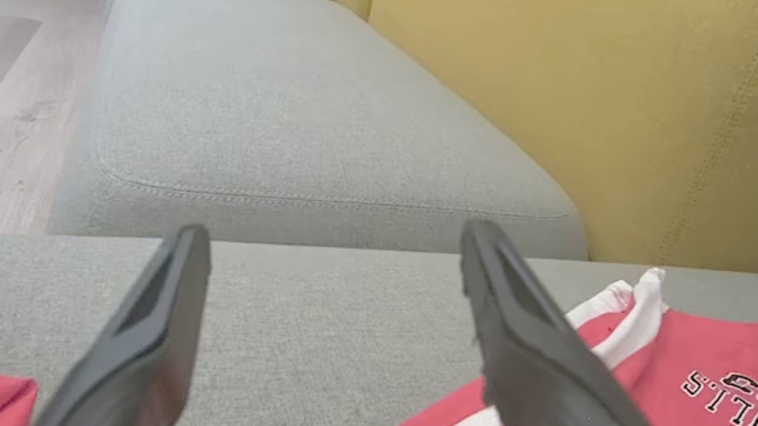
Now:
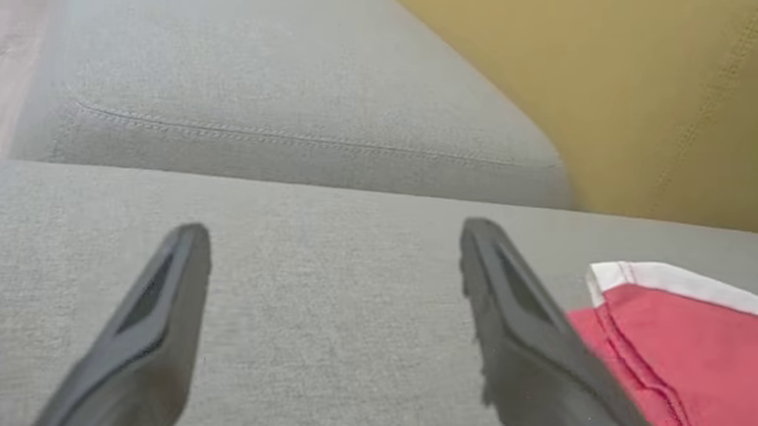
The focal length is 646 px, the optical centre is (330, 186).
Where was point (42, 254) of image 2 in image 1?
[89, 328]
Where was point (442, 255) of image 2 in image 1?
[456, 310]
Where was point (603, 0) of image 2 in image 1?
[607, 53]
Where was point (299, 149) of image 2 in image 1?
[320, 210]
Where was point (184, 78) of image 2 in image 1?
[210, 147]
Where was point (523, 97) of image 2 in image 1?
[535, 148]
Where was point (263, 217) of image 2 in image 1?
[289, 284]
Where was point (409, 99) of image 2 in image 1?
[424, 157]
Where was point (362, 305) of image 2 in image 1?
[384, 367]
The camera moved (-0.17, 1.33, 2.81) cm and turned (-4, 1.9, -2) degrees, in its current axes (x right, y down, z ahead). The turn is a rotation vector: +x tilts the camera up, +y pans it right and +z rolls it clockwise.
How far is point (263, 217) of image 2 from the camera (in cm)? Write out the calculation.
In image 1: (289, 284)
Lens distortion: small
With the camera's turn undone = (289, 284) rotated by (4, -1.9, 2) degrees = (265, 237)
Parallax in y = 237 - 217 = 20 px
Pixels from centre = 237 - 186 = 51 px
Depth = (focal length × move down - pixels from centre × move ahead) / parallax = (646 × 1.33 - 51 × 2.81) / 20 = (859.18 - 143.31) / 20 = 715.87 / 20 = 35.8 cm
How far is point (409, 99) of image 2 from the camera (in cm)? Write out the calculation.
In image 1: (424, 157)
Lens distortion: small
With the camera's turn undone = (424, 157) rotated by (4, -1.9, 2) degrees = (404, 115)
Parallax in y = 115 - 99 = 16 px
Pixels from centre = 115 - 186 = -71 px
Depth = (focal length × move down - pixels from centre × move ahead) / parallax = (646 × 1.33 - (-71) × 2.81) / 16 = (859.18 - (-199.51)) / 16 = 1058.69 / 16 = 66.2 cm
